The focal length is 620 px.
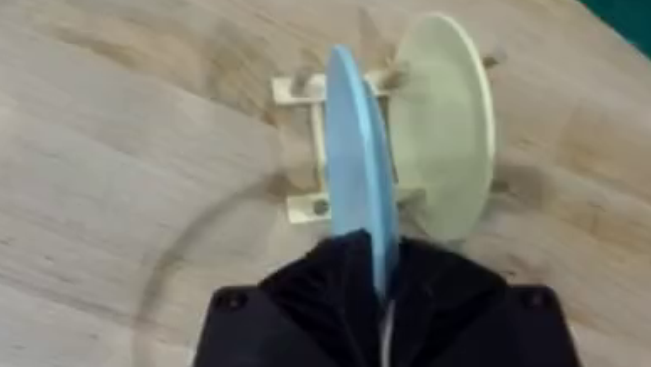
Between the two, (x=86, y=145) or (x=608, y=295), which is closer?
(x=86, y=145)

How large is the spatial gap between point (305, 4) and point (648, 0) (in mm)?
226

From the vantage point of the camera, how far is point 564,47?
0.389 meters

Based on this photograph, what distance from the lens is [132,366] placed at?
357 mm

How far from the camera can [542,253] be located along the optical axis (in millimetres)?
385

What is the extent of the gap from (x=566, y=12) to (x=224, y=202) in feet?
0.812

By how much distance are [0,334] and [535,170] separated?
327mm

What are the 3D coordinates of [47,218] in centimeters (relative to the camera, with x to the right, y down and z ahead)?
(-15.2, 1.9, 35.4)

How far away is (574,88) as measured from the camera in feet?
1.278

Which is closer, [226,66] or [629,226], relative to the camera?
[226,66]

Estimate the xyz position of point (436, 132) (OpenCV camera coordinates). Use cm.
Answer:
(5.6, -2.6, 30.7)

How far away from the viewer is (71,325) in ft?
1.162

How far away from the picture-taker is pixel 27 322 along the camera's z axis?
1.155ft

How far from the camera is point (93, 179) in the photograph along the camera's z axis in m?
0.357

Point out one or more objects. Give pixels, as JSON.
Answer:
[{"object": "cream-yellow plate", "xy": [448, 128]}]

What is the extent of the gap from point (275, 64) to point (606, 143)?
0.219 m

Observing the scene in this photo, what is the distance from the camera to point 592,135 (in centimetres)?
39.1

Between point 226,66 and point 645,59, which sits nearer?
point 226,66
